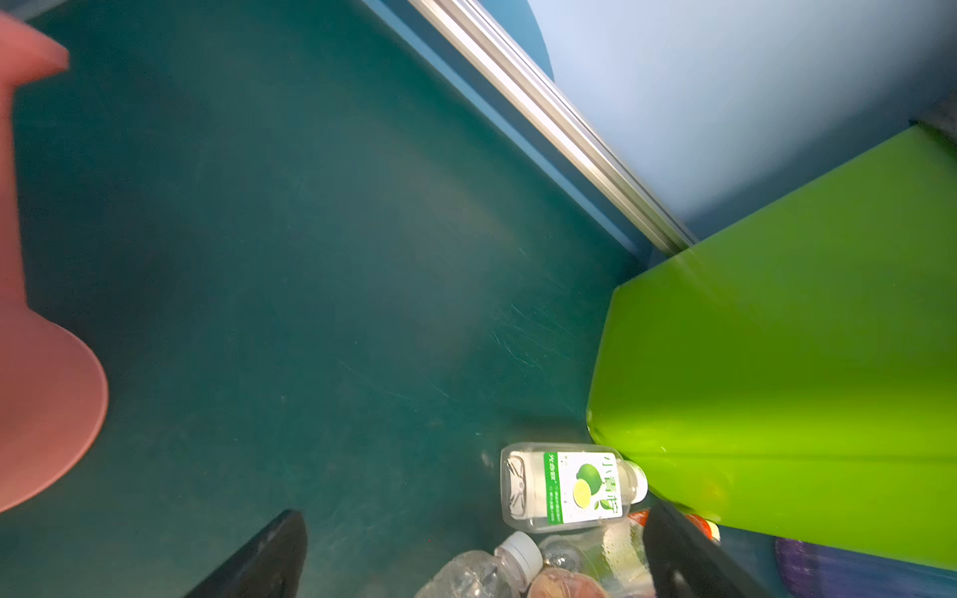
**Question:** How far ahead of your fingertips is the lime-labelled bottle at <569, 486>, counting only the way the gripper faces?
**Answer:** 13.5 centimeters

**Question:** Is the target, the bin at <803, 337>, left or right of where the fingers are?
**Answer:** right

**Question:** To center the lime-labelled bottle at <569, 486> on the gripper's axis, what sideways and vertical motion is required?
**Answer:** right 8.5 centimeters, down 15.4 centimeters

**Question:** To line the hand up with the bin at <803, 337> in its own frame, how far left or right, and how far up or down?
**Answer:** right 23.7 centimeters, down 2.5 centimeters

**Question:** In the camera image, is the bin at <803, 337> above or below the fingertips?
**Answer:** above

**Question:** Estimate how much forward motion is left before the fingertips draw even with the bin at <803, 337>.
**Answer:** 14.4 centimeters

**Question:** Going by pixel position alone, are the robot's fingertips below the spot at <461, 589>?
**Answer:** no

